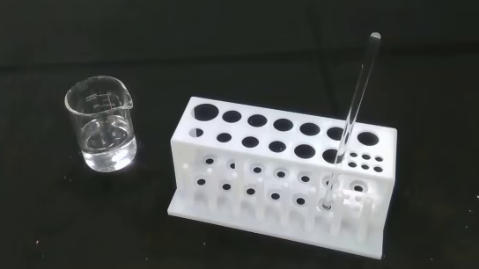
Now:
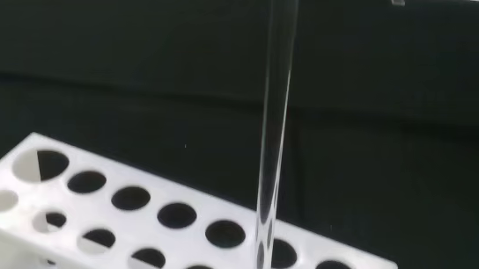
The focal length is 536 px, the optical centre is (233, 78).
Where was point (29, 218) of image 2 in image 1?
[213, 137]
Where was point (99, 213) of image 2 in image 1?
[245, 129]
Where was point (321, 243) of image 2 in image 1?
[358, 125]
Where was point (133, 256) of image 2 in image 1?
[269, 145]
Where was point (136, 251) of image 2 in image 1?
[270, 143]
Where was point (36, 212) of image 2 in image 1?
[215, 134]
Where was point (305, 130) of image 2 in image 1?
[328, 65]
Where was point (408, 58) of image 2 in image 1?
[387, 0]
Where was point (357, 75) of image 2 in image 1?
[355, 19]
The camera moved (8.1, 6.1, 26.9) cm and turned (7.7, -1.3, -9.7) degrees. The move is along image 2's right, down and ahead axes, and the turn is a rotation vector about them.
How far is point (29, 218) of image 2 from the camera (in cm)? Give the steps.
In image 1: (213, 137)
Lens distortion: small
Without the rotation = (213, 137) rotated by (-7.7, 1.3, 9.7) degrees = (209, 208)
Shift in x = 209 - 29 = 180 px
Pixels from centre = 209 - 233 = -24 px
Depth = (focal length × move right - pixels from centre × move ahead) / shift = (536 × 8.1 - (-24) × 26.9) / 180 = (4341.6 - (-645.6)) / 180 = 4987.2 / 180 = 27.7 cm
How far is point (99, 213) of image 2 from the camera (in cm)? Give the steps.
In image 1: (245, 129)
Lens distortion: small
Without the rotation = (245, 129) rotated by (-7.7, 1.3, 9.7) degrees = (242, 205)
Shift in x = 242 - 99 = 143 px
Pixels from centre = 242 - 233 = 9 px
Depth = (focal length × move right - pixels from centre × move ahead) / shift = (536 × 8.1 - 9 × 26.9) / 143 = (4341.6 - 242.1) / 143 = 4099.5 / 143 = 28.7 cm
